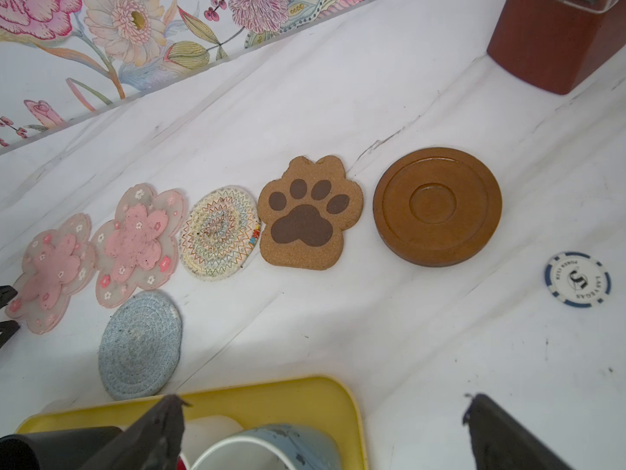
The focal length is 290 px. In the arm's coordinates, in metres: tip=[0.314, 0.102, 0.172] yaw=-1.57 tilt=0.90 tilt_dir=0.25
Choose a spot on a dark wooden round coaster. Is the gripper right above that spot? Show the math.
Dark wooden round coaster: pixel (438, 201)
Spot straight below the gripper: (377, 388)
Error right in the image ≈ 0.067 m
Error up in the image ≈ 0.147 m
Image right, in the arm's axes = (cos(yaw), sin(yaw)) = (cos(-1.57), sin(-1.57)) = (0.001, -1.000)
Image up, in the arm's axes = (-sin(yaw), cos(yaw)) = (1.000, 0.001)
Move = error right × image right + error up × image up = 0.067 × (0.001, -1.000) + 0.147 × (1.000, 0.001) = (0.147, -0.067) m
Goal = tip + move = (0.314, 0.102) + (0.147, -0.067) = (0.461, 0.035) m
Length of the move = √(0.147² + (-0.067)²) = 0.162 m
Lined up (within 0.02 m)? 0.162 ≥ 0.02, so no
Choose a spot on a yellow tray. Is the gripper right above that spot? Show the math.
Yellow tray: pixel (311, 401)
Spot straight below the gripper: (377, 388)
Error right in the image ≈ -0.055 m
Error up in the image ≈ -0.009 m
Image right, in the arm's axes = (cos(yaw), sin(yaw)) = (cos(-1.57), sin(-1.57)) = (0.001, -1.000)
Image up, in the arm's axes = (-sin(yaw), cos(yaw)) = (1.000, 0.001)
Move = error right × image right + error up × image up = -0.055 × (0.001, -1.000) + (-0.009) × (1.000, 0.001) = (-0.009, 0.055) m
Goal = tip + move = (0.314, 0.102) + (-0.009, 0.055) = (0.305, 0.157) m
Length of the move = √((-0.009)² + 0.055²) = 0.056 m
Lined up (within 0.02 m)? 0.056 ≥ 0.02, so no
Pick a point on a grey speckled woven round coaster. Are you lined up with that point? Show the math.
Grey speckled woven round coaster: pixel (144, 330)
Spot straight below the gripper: (377, 388)
Error right in the image ≈ -0.245 m
Error up in the image ≈ 0.052 m
Image right, in the arm's axes = (cos(yaw), sin(yaw)) = (cos(-1.57), sin(-1.57)) = (0.001, -1.000)
Image up, in the arm's axes = (-sin(yaw), cos(yaw)) = (1.000, 0.001)
Move = error right × image right + error up × image up = -0.245 × (0.001, -1.000) + 0.052 × (1.000, 0.001) = (0.052, 0.245) m
Goal = tip + move = (0.314, 0.102) + (0.052, 0.245) = (0.366, 0.347) m
Length of the move = √(0.052² + 0.245²) = 0.250 m
Lined up (within 0.02 m)? 0.250 ≥ 0.02, so no
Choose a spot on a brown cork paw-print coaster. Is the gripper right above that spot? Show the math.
Brown cork paw-print coaster: pixel (311, 204)
Spot straight below the gripper: (377, 388)
Error right in the image ≈ -0.055 m
Error up in the image ≈ 0.165 m
Image right, in the arm's axes = (cos(yaw), sin(yaw)) = (cos(-1.57), sin(-1.57)) = (0.001, -1.000)
Image up, in the arm's axes = (-sin(yaw), cos(yaw)) = (1.000, 0.001)
Move = error right × image right + error up × image up = -0.055 × (0.001, -1.000) + 0.165 × (1.000, 0.001) = (0.165, 0.055) m
Goal = tip + move = (0.314, 0.102) + (0.165, 0.055) = (0.479, 0.157) m
Length of the move = √(0.165² + 0.055²) = 0.174 m
Lined up (within 0.02 m)? 0.174 ≥ 0.02, so no
